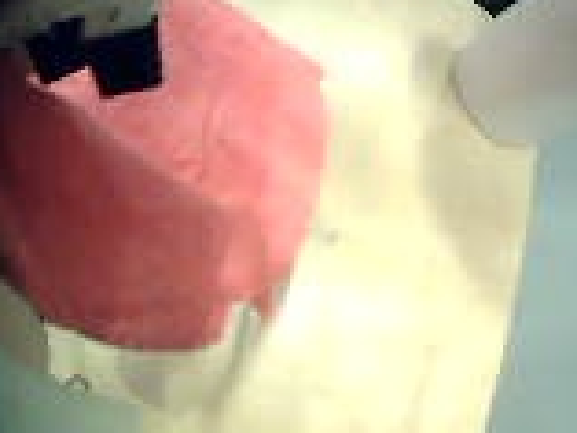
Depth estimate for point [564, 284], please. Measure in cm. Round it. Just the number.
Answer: 47
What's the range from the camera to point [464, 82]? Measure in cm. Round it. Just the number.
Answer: 26
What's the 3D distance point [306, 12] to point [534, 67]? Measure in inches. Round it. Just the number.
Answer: 10
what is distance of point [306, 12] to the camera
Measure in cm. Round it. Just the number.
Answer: 27
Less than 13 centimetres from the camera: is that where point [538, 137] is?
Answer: no
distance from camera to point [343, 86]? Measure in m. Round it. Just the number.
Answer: 0.27
